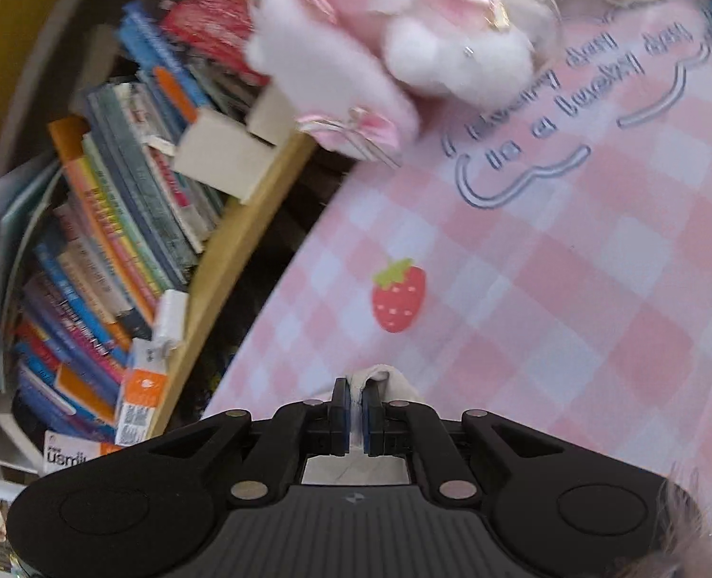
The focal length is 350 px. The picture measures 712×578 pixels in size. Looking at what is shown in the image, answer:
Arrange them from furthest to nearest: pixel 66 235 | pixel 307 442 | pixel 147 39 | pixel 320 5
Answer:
pixel 66 235, pixel 147 39, pixel 320 5, pixel 307 442

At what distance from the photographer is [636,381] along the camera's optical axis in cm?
9.5

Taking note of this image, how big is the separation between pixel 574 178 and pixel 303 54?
5.83 inches

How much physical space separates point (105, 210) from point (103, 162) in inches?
1.87

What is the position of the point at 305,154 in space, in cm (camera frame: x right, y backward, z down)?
(-3.9, -25.9, -10.5)

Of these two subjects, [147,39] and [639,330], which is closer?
[639,330]

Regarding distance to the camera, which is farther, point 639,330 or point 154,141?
point 154,141

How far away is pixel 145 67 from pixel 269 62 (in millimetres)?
143

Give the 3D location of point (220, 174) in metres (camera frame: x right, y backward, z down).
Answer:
(-0.108, -0.261, -0.093)

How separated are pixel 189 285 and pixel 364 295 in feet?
0.745

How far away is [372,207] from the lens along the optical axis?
0.228 m

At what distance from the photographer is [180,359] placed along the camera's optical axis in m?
0.322

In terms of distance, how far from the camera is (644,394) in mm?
91

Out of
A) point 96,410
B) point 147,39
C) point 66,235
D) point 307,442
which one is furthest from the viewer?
point 96,410

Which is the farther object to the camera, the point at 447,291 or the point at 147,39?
the point at 147,39

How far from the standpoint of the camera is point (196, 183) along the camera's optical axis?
298 mm

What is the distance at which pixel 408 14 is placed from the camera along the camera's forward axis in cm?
13.4

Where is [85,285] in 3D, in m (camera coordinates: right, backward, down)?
(-0.284, -0.295, -0.006)

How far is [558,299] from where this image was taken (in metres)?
0.127

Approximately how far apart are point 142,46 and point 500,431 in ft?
1.141

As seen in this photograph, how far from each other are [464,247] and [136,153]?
0.921 ft

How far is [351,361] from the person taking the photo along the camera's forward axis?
203 millimetres

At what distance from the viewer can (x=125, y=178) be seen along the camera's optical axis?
26.3cm
